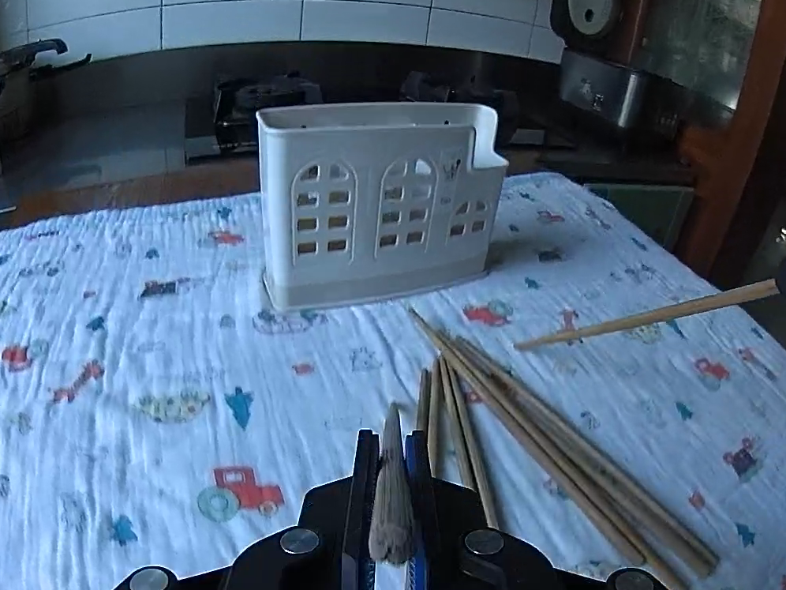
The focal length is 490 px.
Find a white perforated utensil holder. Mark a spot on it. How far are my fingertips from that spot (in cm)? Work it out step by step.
Where the fingertips would meet: pixel (393, 449), depth ≈ 13.1 cm
White perforated utensil holder: pixel (377, 198), depth ≈ 33.4 cm
Forward = object depth − fingertip depth = 33.4 − 13.1 = 20.3 cm
Right of the fingertips ≈ -1.1 cm
Down from the fingertips ≈ -12.1 cm
Straight-line distance = √(forward² + right² + down²) = √(20.3² + (-1.1)² + (-12.1)²) = 23.7 cm
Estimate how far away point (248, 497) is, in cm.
23.7
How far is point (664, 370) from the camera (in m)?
0.352
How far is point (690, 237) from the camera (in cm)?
106.4
